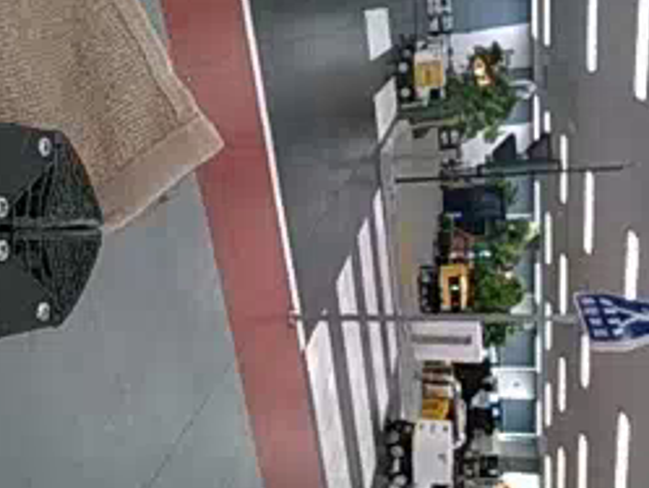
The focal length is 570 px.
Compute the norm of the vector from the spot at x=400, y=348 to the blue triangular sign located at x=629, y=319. About 4.56 metres.
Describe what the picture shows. A sideways view of a street-like scene with a road, a crosswalk, green trees and a sign on a pole, with a black gripper and brown fabric in the foreground.
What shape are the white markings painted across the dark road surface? They are long, narrow rectangles, like stripes.
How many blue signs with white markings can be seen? There is one blue sign with white markings.
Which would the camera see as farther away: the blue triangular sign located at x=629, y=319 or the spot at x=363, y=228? The spot at x=363, y=228.
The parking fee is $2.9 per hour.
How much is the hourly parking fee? The parking fee is $2.9 per hour.
